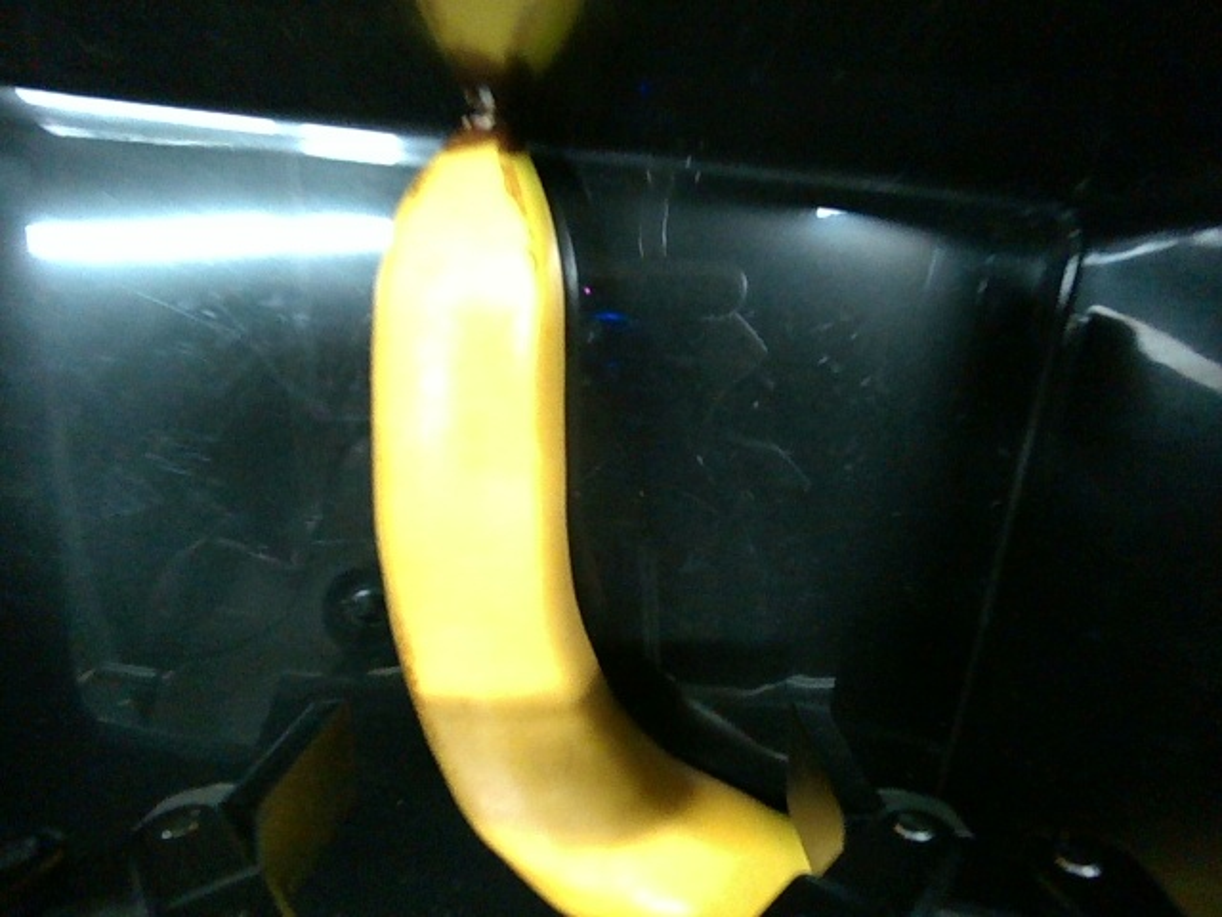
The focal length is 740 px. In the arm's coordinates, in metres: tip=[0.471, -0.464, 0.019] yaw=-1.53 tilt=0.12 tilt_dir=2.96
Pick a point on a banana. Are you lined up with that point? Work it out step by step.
Banana: pixel (600, 820)
Spot straight below the gripper: (570, 746)
Gap right in the picture ≈ 0.007 m
Gap up in the picture ≈ -0.007 m
Picture right, in the arm's axes = (cos(yaw), sin(yaw)) = (cos(-1.53), sin(-1.53)) = (0.041, -0.999)
Picture up, in the arm's axes = (-sin(yaw), cos(yaw)) = (0.999, 0.041)
Move = gap right × picture right + gap up × picture up = 0.007 × (0.041, -0.999) + (-0.007) × (0.999, 0.041) = (-0.007, -0.007) m
Goal = tip + move = (0.471, -0.464) + (-0.007, -0.007) = (0.464, -0.471) m
Length of the move = √((-0.007)² + (-0.007)²) = 0.010 m
Lined up (within 0.02 m)? 0.010 < 0.02, so yes
